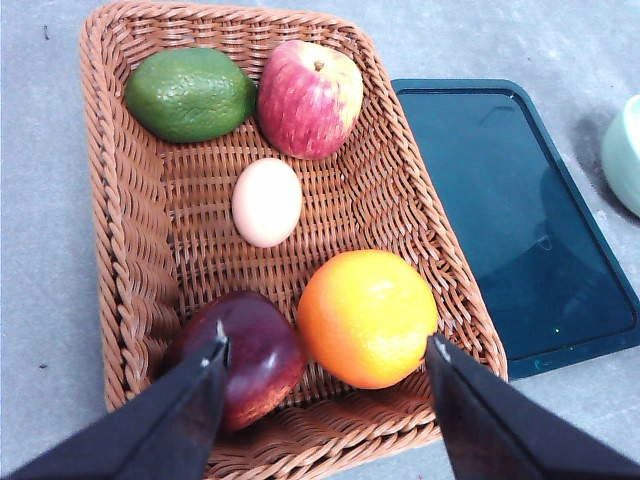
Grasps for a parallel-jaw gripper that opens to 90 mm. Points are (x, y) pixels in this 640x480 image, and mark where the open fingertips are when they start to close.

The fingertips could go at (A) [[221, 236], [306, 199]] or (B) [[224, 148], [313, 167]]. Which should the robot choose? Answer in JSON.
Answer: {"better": "A", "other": "misses"}

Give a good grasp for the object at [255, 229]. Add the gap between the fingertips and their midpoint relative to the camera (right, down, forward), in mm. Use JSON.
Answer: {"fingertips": [[214, 206], [309, 223]], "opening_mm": 63, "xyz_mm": [-46, -16, 298]}

